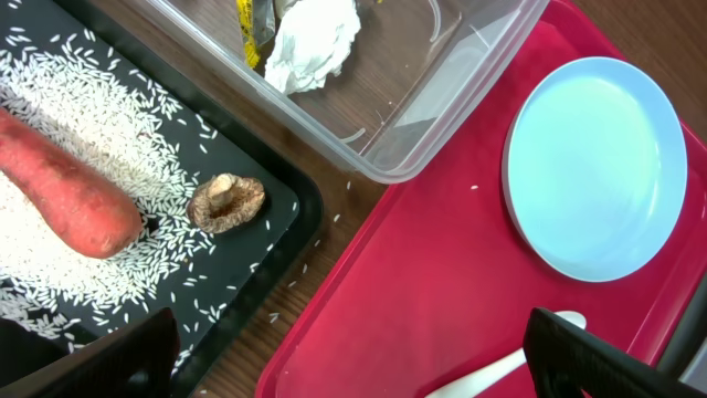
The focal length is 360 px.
Euclidean the surface at (550, 234)–the surface at (320, 370) (millimeters) = 219
Euclidean the surface at (233, 159)–the surface at (470, 123) (millimeters) = 181
Euclidean the surface at (18, 97)–the surface at (657, 189) (millimeters) = 491
estimated depth of the surface at (320, 370) (millimeters) = 258
lens-to-surface at (233, 159) distance (millimeters) = 240
